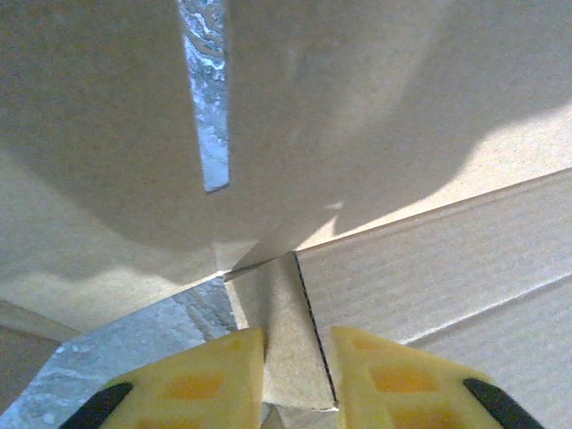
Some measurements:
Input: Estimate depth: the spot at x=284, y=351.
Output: Approximately 98 millimeters.
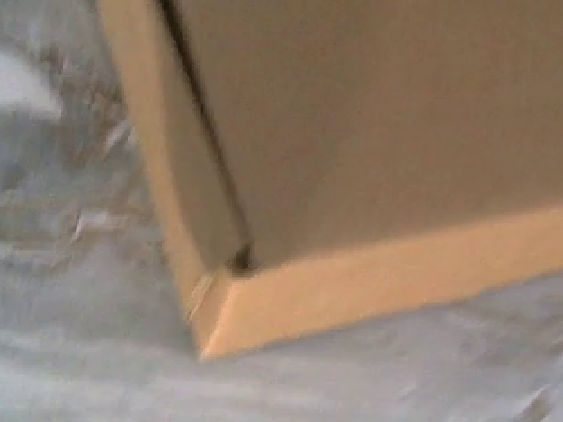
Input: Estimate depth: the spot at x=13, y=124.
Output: Approximately 168 millimeters.
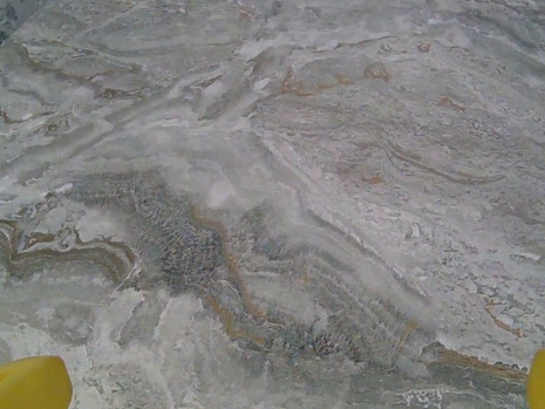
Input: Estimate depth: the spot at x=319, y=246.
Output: Approximately 179 millimeters.
